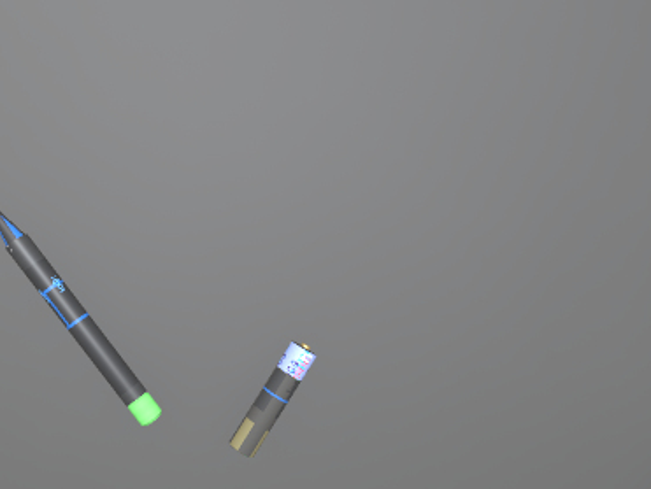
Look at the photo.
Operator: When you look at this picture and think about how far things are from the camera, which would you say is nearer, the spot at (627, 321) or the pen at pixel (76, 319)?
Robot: pen at pixel (76, 319)
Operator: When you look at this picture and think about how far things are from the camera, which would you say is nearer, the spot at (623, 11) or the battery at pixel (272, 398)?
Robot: battery at pixel (272, 398)
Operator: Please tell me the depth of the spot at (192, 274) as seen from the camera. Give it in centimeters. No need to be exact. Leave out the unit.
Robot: 24
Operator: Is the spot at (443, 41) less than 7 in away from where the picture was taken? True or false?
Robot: false
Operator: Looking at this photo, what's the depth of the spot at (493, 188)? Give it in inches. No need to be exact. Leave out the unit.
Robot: 10
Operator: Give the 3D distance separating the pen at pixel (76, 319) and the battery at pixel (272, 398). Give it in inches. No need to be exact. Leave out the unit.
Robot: 3
